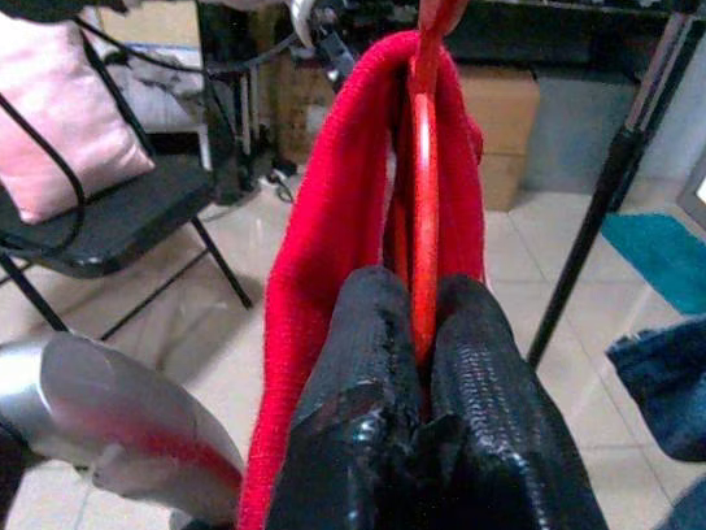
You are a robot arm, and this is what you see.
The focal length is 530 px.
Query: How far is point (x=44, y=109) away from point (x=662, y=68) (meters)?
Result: about 0.934m
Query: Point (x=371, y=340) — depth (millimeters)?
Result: about 67mm
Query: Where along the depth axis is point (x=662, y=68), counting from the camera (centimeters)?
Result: about 52.6cm
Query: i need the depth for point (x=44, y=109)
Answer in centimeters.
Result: about 90.7cm
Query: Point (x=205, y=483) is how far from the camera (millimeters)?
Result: about 447mm
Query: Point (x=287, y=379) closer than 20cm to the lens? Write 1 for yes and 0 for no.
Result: 1
